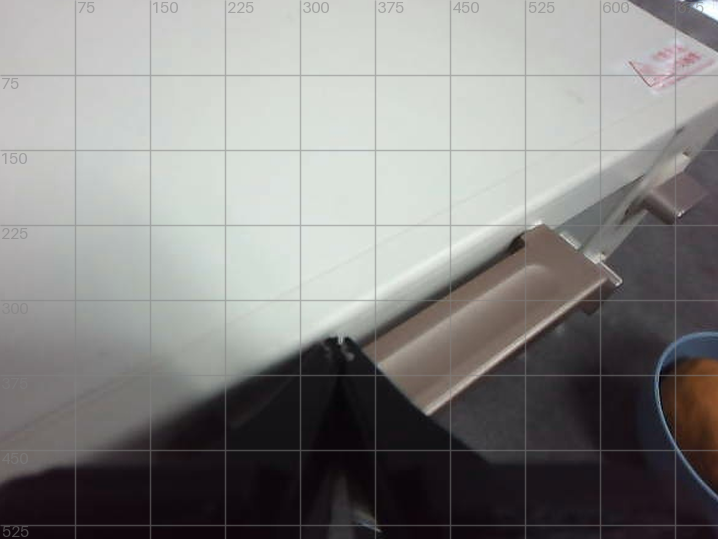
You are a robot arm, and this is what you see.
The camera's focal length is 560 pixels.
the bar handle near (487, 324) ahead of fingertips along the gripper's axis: 3.5 centimetres.
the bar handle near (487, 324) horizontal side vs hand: Right.
